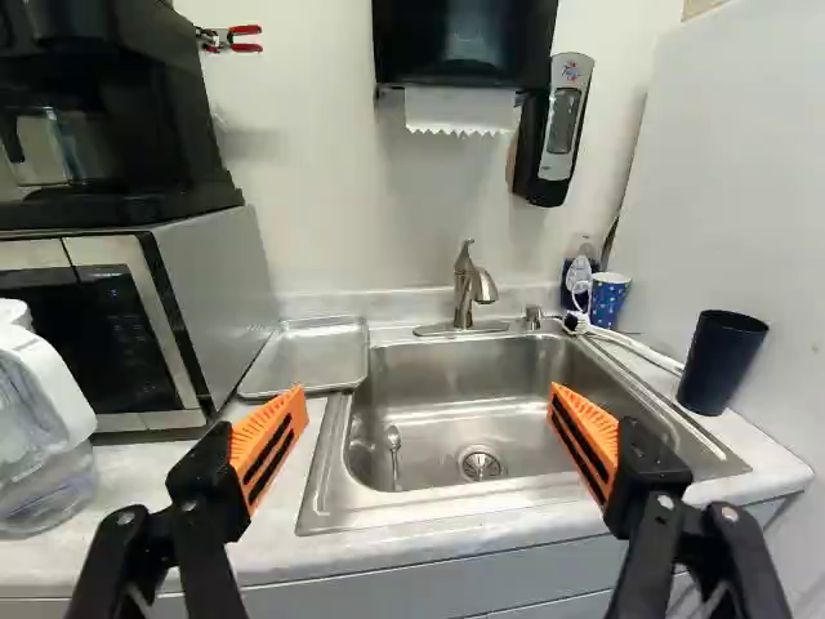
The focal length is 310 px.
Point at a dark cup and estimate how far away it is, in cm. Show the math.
Location: (722, 365)
Edge pixels: (706, 415), (736, 313)
Size in pixels = sqrt((736 - 706)^2 + (415 - 313)^2) = 106 px
True size: about 18.0 cm
Distance from the camera = focal length * true size / size in pixels = 310 * 18.0 / 106 = 52.6 cm
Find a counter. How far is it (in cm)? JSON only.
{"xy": [135, 472], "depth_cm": 43.0}
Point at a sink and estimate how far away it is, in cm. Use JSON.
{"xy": [445, 418], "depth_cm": 80.7}
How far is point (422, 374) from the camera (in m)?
0.798
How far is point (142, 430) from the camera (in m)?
0.501
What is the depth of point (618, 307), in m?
0.777
